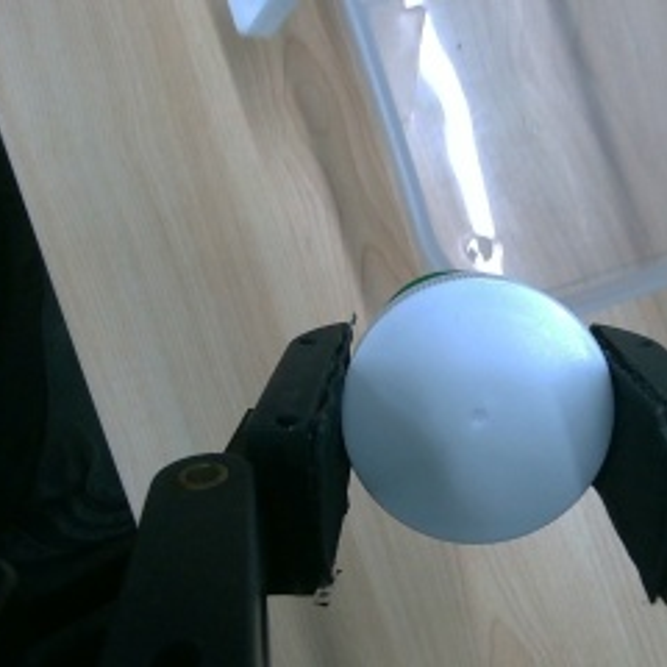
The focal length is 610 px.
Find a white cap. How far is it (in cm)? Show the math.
Pixel: (479, 384)
Edges: (417, 530), (537, 291)
Size in pixels = √((537 - 417)² + (530 - 291)²) = 267 px
Physical size ≈ 3.9 cm
Distance from the camera = focal length × physical size / size in pixels = 610 × 3.9 / 267 = 8.9 cm
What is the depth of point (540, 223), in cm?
26.9
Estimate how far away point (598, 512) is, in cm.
27.0
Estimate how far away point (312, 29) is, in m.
0.264
